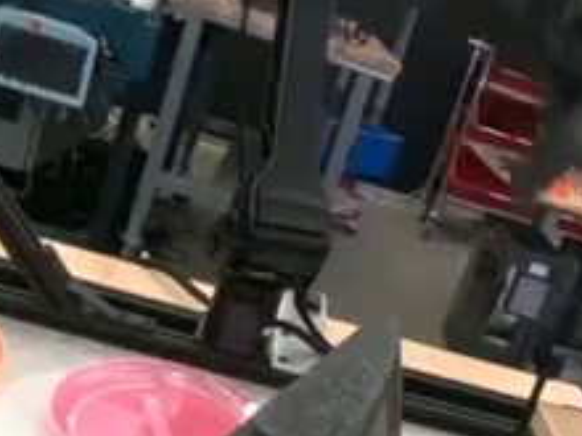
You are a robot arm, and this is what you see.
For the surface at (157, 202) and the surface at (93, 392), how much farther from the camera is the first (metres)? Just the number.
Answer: 2.275
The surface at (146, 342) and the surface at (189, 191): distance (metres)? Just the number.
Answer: 2.129
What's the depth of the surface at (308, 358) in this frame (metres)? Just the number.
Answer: 0.722
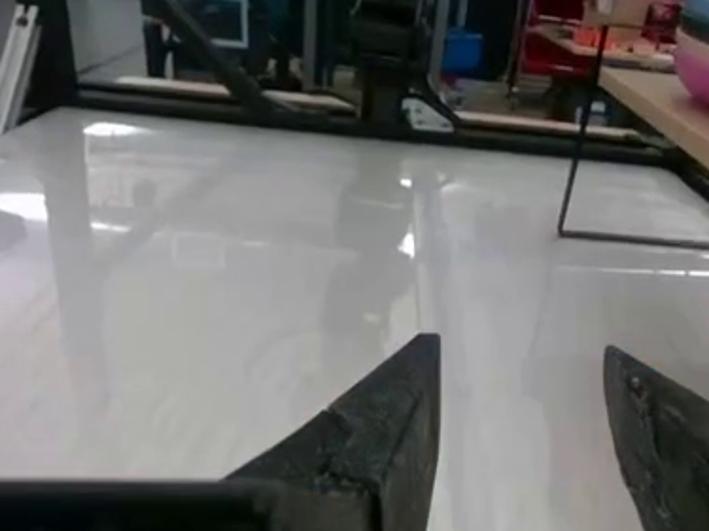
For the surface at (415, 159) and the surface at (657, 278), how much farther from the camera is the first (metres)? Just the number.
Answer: 0.205
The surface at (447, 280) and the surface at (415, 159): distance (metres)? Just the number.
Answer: 0.254
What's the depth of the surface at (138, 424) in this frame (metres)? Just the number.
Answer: 0.303
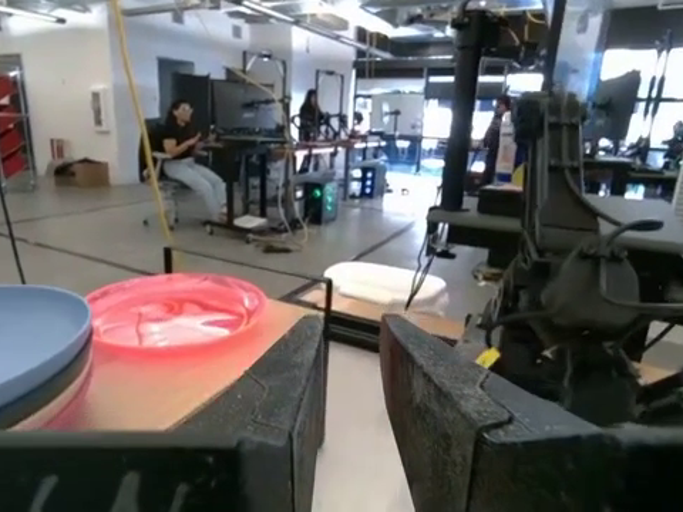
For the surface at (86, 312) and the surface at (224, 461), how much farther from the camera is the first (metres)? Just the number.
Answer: 0.231
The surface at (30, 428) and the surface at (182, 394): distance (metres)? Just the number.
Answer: 0.099
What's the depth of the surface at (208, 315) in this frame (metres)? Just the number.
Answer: 0.410
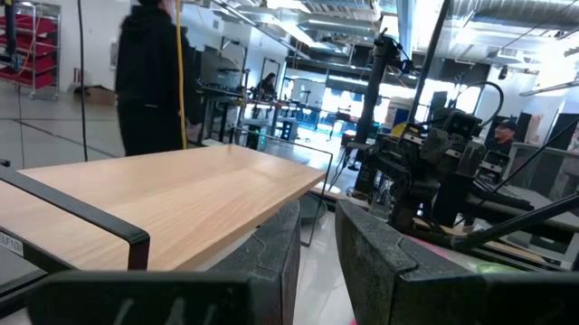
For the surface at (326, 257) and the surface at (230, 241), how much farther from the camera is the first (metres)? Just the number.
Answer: 0.282
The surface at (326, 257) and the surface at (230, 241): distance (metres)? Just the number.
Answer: 0.318
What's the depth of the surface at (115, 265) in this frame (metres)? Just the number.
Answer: 0.170
